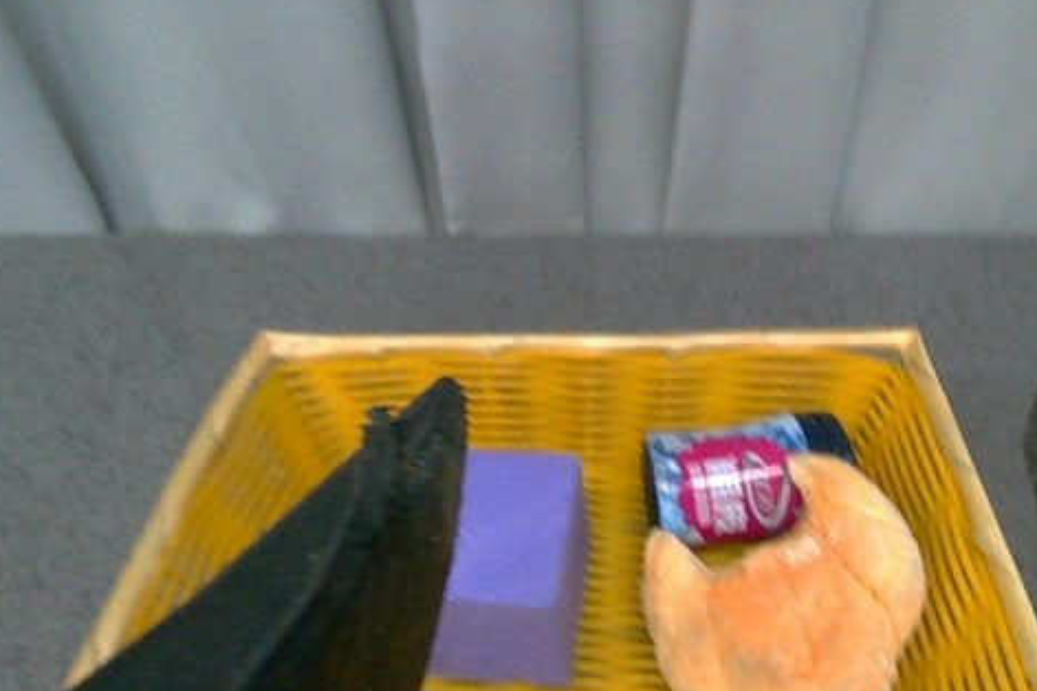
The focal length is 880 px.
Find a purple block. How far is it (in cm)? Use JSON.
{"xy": [514, 590], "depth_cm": 27.2}
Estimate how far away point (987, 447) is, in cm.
40.5
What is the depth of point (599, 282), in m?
0.48
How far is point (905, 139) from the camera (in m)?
0.48
